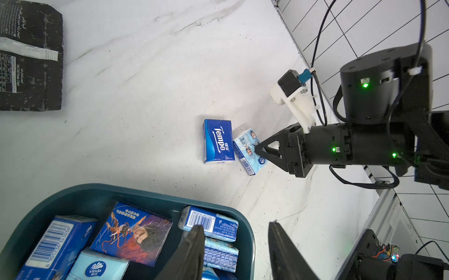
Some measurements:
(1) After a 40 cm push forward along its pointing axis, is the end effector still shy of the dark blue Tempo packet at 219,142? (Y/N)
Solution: N.
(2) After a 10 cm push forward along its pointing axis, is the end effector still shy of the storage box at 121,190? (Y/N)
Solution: N.
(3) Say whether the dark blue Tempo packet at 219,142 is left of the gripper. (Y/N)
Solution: Y.
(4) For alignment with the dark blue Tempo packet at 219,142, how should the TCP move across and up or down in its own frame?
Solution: Left 2.3 cm and down 3.8 cm.
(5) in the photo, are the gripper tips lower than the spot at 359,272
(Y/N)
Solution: N.
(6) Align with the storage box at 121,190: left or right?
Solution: Left.
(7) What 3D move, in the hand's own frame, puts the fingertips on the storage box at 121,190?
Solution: Left 12.1 cm, down 3.4 cm and forward 6.7 cm.
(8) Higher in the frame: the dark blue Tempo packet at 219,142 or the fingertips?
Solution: The dark blue Tempo packet at 219,142.
